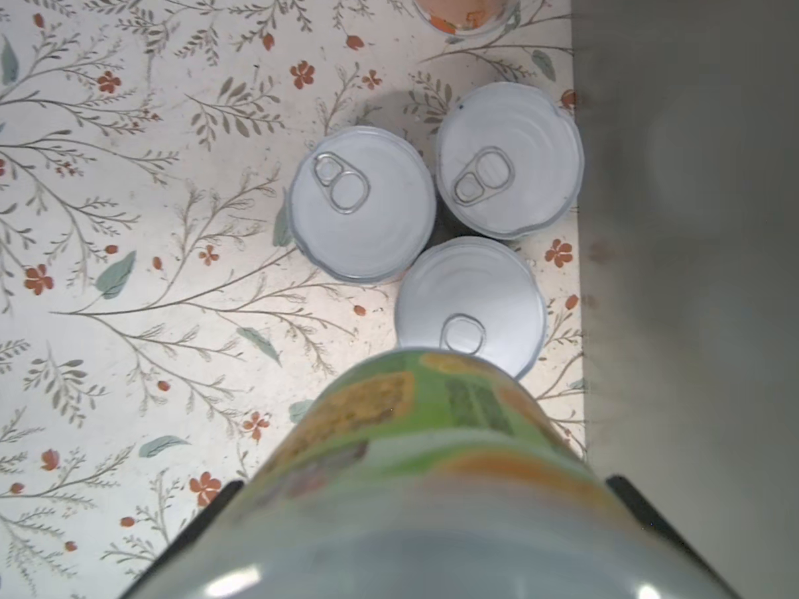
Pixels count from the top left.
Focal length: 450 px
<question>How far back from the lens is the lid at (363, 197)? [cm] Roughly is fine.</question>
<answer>about 23 centimetres</answer>
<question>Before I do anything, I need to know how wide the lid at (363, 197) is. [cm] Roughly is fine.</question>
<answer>about 7 centimetres</answer>
